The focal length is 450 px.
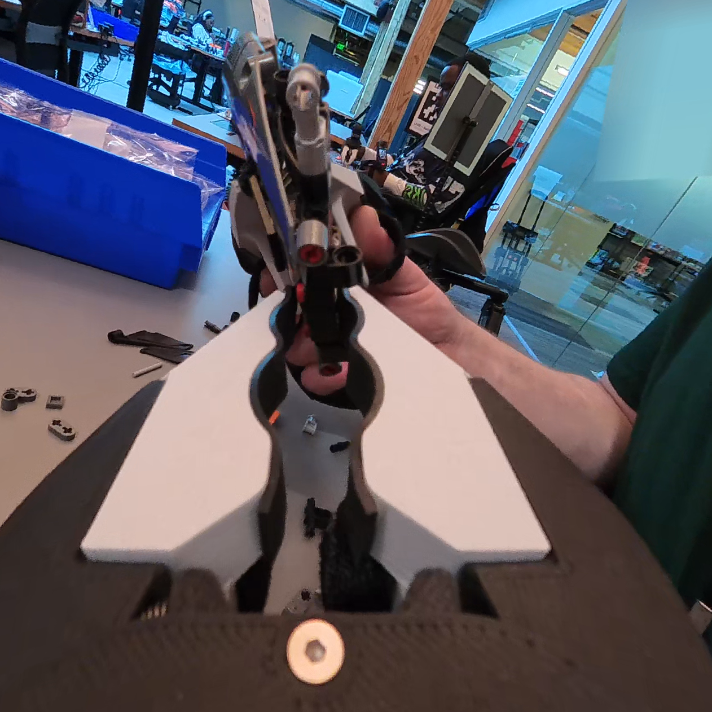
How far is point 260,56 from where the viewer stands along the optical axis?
0.113m

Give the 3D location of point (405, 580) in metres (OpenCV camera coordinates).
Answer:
(0.007, 0.035, 0.075)

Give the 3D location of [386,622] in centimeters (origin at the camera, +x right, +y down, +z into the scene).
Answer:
(0.3, 3.0, 5.4)

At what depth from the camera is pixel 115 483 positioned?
0.070m

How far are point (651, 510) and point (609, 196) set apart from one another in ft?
13.333

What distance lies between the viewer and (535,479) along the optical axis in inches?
3.02

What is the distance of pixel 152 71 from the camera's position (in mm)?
4663

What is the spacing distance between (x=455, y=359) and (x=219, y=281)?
258 mm

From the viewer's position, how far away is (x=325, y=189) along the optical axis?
0.111 meters

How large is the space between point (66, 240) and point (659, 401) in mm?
470

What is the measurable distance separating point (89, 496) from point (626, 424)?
1.391 feet

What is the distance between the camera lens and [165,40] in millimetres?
4554

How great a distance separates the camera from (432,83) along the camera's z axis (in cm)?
245.9

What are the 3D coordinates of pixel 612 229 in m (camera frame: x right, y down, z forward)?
(2.105, -1.068, 3.920)

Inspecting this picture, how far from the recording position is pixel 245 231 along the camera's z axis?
208 millimetres

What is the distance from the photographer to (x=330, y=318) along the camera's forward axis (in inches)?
5.14
